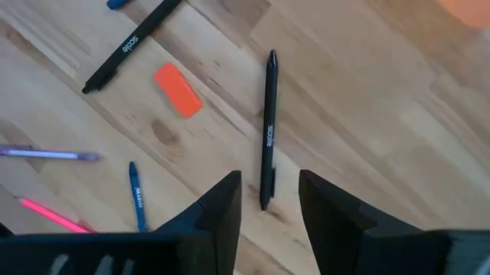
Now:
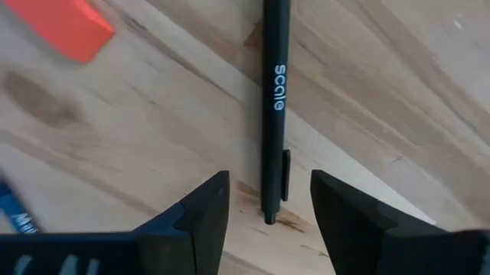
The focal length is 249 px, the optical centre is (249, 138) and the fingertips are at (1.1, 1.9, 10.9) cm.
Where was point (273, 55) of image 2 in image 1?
[268, 120]
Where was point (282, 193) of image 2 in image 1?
[271, 193]
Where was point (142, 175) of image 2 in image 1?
[199, 173]
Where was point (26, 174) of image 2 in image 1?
[146, 167]
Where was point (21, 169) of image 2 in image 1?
[144, 164]
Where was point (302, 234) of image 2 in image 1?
[283, 224]
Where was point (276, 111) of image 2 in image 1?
[268, 146]
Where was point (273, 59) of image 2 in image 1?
[268, 122]
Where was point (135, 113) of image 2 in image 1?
[204, 142]
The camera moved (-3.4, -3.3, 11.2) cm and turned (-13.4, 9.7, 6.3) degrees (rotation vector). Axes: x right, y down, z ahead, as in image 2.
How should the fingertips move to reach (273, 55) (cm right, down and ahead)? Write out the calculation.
Match in image 1: (268, 120)
Lens distortion: small
Corrected for the turn = (268, 120) rotated by (13.4, -9.7, -6.3) degrees = (220, 59)
Shift in x = 220 - 273 = -53 px
Pixels from centre = 220 - 249 = -29 px
Depth = (focal length * move right - pixels from centre * move ahead) / shift = (249 * (-3.4) - (-29) * 11.2) / (-53) = (-846.6 - (-324.8)) / (-53) = -521.8 / (-53) = 9.8 cm
Right of the camera = (x - centre x) * depth / focal length = (273 - 249) * 9.8 / 249 = 0.9 cm
Down from the camera = (y - centre y) * depth / focal length = (55 - 138) * 9.8 / 249 = -3.3 cm
From the fingertips = (right, down, depth) - fingertips = (0.9, -3.3, 9.8) - (1.1, 1.9, 10.9) = (-0.2, -5.2, -1.1) cm
Would closing now pinch that exact spot? no
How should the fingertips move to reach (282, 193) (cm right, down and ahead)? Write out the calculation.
Match in image 1: (271, 193)
Lens distortion: small
Corrected for the turn = (271, 193) rotated by (13.4, -9.7, -6.3) degrees = (231, 133)
Shift in y = 133 - 193 = -60 px
Pixels from centre = 133 - 138 = -5 px
Depth = (focal length * move down - pixels from centre * move ahead) / shift = (249 * (-3.3) - (-5) * 11.2) / (-60) = (-821.7 - (-56)) / (-60) = -765.7 / (-60) = 12.8 cm
Right of the camera = (x - centre x) * depth / focal length = (282 - 249) * 12.8 / 249 = 1.7 cm
Down from the camera = (y - centre y) * depth / focal length = (193 - 138) * 12.8 / 249 = 2.8 cm
From the fingertips = (right, down, depth) - fingertips = (1.7, 2.8, 12.8) - (1.1, 1.9, 10.9) = (0.6, 0.9, 1.9) cm
Would closing now pinch that exact spot? maybe
